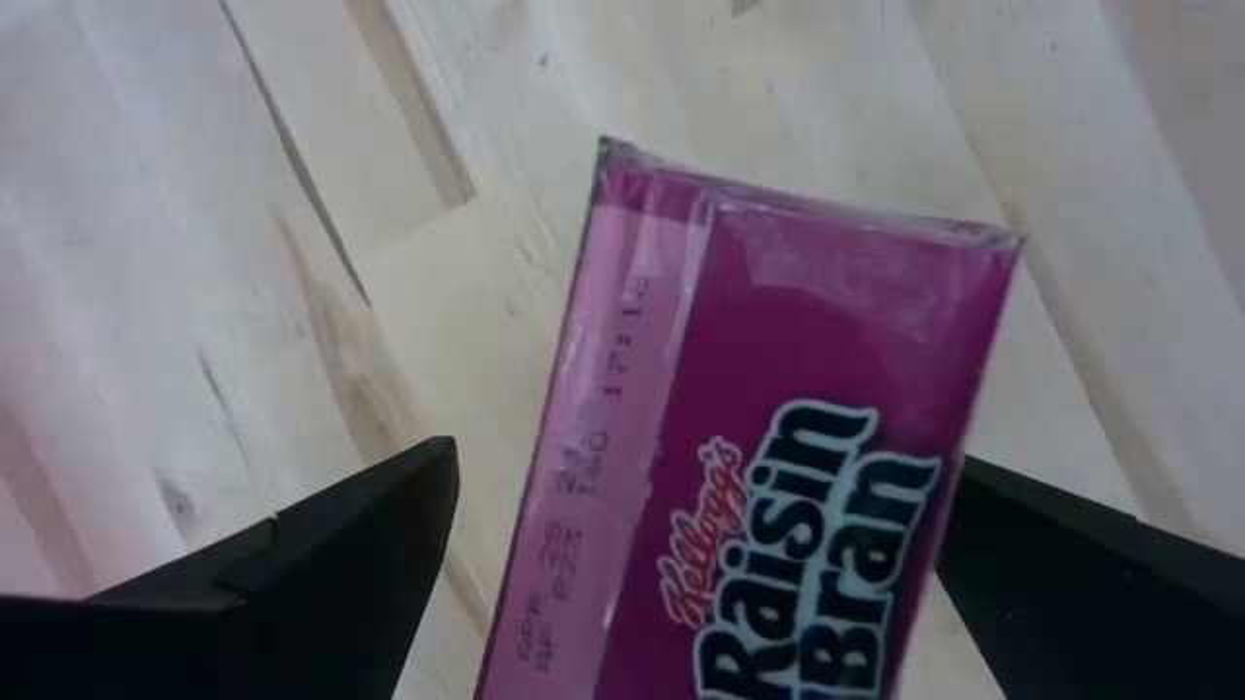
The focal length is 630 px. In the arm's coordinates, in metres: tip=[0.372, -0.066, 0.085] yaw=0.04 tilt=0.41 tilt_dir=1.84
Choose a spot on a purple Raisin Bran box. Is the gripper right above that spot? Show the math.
Purple Raisin Bran box: pixel (781, 323)
Where the gripper would land: (686, 465)
Gap right in the picture ≈ 0.010 m
Gap up in the picture ≈ 0.020 m
Picture right, in the arm's axes = (cos(yaw), sin(yaw)) = (cos(0.04), sin(0.04)) = (0.999, 0.040)
Picture up, in the arm's axes = (-sin(yaw), cos(yaw)) = (-0.040, 0.999)
Move = gap right × picture right + gap up × picture up = 0.010 × (0.999, 0.040) + 0.020 × (-0.040, 0.999) = (0.009, 0.020) m
Goal = tip + move = (0.372, -0.066) + (0.009, 0.020) = (0.381, -0.046) m
Length of the move = √(0.009² + 0.020²) = 0.022 m
Lined up (within 0.02 m)? 0.022 ≥ 0.02, so no
